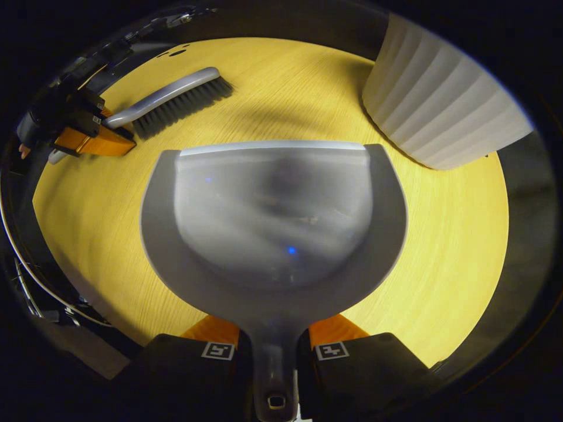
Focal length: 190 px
What's the range from the camera to the surface at column 227, row 184? Round it.

6in

which is nearer, the surface at column 227, row 323 or the surface at column 200, row 181

the surface at column 227, row 323

Does the surface at column 207, row 293 or the grey dustpan located at column 271, row 222 sit farther from the camera?

the grey dustpan located at column 271, row 222

Please estimate how far the grey dustpan located at column 271, row 222 lies from the surface at column 207, row 293. Round it.

3in

which one is more distant the surface at column 207, row 180 or the surface at column 206, row 310

the surface at column 207, row 180

Distance of the surface at column 243, row 211 from the lens? Round it.

6in

